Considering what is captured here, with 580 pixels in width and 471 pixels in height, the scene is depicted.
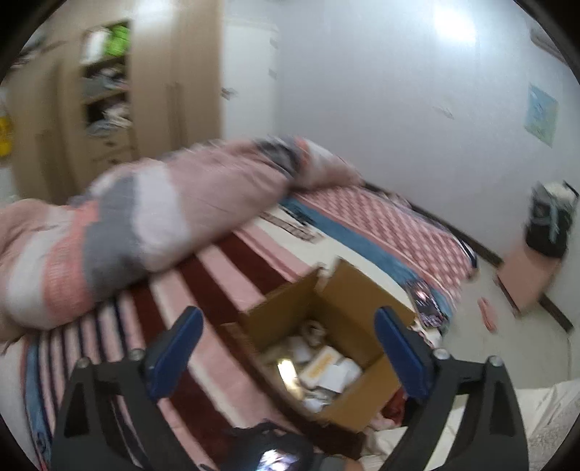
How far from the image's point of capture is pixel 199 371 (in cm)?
33.1

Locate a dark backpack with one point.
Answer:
[549,221]

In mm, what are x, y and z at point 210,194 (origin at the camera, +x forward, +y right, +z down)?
(606, -230, -147)

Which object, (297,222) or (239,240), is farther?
(297,222)

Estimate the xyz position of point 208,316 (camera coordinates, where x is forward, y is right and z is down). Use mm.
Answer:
(430, -169, 149)

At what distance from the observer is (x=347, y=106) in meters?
1.916

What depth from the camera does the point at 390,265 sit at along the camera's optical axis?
22.23 inches

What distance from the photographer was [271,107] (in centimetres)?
266.3

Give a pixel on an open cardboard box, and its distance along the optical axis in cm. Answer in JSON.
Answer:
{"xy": [366, 290], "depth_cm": 30.3}

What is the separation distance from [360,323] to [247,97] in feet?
9.670

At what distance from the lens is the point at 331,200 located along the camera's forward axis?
85.7 centimetres

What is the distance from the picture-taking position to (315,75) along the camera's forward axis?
1.962 m

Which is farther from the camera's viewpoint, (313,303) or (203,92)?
(203,92)

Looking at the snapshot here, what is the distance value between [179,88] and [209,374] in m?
2.089

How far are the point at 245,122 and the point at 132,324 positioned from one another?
2.815 meters

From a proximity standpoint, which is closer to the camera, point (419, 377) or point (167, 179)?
point (419, 377)

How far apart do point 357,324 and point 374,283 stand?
0.227ft

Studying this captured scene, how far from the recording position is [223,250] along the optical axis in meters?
0.604

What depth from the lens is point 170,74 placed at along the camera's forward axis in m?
1.260
